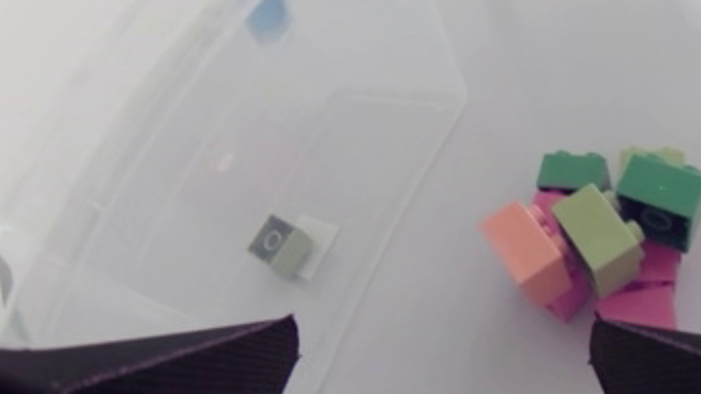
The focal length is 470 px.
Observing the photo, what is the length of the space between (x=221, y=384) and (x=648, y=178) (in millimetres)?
153

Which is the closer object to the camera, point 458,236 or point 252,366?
point 252,366

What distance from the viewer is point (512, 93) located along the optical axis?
28.5 cm

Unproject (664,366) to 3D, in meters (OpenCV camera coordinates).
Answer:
(0.051, 0.029, 0.061)

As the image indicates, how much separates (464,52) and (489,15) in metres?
0.044

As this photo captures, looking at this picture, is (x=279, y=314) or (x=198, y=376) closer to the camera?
(x=198, y=376)

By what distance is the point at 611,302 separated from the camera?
15.8 centimetres

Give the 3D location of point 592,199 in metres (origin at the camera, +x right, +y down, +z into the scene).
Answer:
(0.087, 0.000, 0.153)

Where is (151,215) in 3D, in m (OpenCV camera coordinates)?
(-0.153, 0.013, 0.336)

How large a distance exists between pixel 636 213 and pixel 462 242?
0.351 feet

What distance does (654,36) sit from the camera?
0.804 feet

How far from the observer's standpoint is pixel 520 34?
1.024ft

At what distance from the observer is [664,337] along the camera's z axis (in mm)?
64

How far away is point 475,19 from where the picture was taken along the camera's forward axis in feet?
1.142

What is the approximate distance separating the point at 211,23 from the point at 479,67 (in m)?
0.222

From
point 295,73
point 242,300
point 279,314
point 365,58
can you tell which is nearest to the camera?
point 279,314

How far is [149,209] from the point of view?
0.334 meters

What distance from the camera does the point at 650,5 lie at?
26.0 centimetres

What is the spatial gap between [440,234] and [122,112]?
183 millimetres

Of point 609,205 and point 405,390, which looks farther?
point 405,390

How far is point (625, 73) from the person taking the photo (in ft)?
0.801

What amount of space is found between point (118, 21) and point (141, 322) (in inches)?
8.28

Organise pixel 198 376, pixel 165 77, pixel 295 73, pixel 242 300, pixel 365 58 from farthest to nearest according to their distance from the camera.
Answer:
pixel 295 73, pixel 365 58, pixel 242 300, pixel 165 77, pixel 198 376
